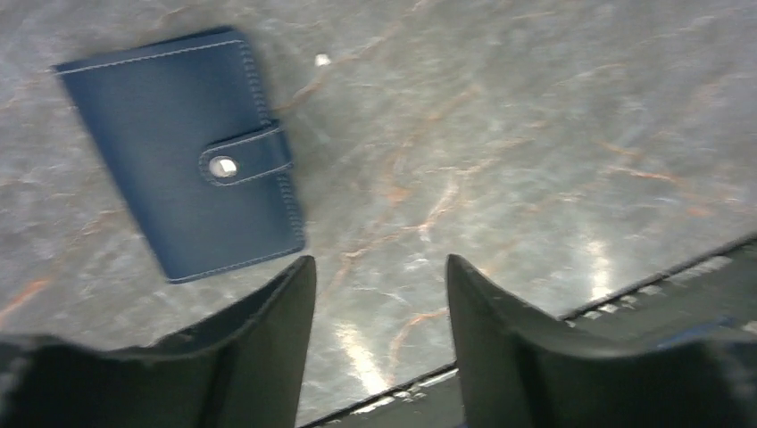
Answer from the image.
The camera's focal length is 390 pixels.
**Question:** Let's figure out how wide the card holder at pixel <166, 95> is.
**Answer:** 3 in

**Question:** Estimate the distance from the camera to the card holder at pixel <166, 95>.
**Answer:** 6 in

